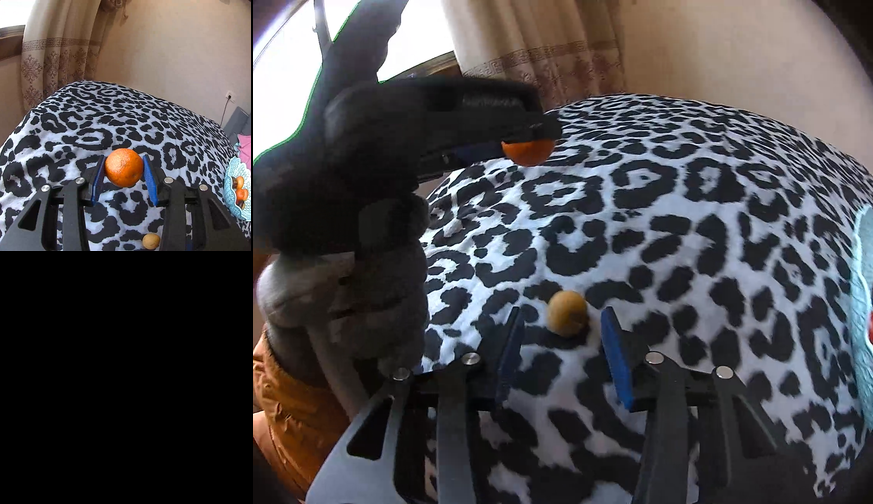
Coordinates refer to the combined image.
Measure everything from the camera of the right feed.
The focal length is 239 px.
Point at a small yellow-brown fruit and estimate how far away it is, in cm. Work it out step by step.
Pixel: (567, 319)
Endpoints: (546, 314), (588, 314)
Span in pixels = 588 - 546 = 42 px
Real span ≈ 2.5 cm
Distance from the camera = focal length × real span / span in pixels = 239 × 2.5 / 42 = 14.2 cm
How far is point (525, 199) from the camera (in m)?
0.25
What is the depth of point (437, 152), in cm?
7.1
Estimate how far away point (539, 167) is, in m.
0.26
